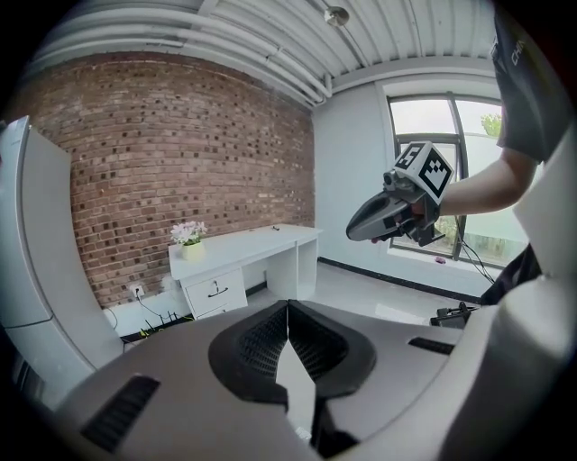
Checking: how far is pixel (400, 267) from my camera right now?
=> It's 4.8 ft away.
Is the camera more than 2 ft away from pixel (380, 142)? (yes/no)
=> yes
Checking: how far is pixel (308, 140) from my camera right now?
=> The depth is 6.2 ft.
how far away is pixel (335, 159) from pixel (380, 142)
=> I get 2.2 ft.
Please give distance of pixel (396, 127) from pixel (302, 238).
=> I get 6.7 ft.
